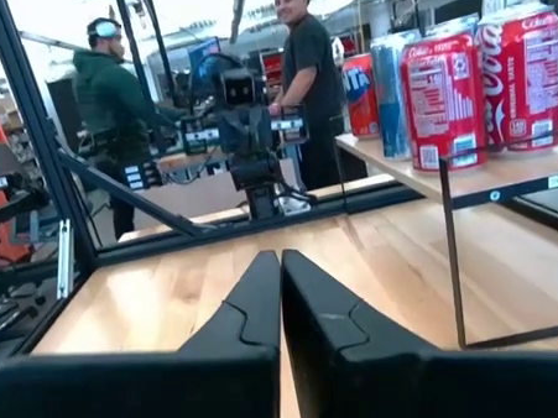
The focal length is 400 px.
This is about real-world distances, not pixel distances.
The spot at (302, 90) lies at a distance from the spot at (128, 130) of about 98 cm.
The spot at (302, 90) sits 213 cm from the camera.
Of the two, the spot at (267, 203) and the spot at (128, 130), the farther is the spot at (128, 130).
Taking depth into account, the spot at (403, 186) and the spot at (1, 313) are 258 cm apart.
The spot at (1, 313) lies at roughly 232 cm from the camera.
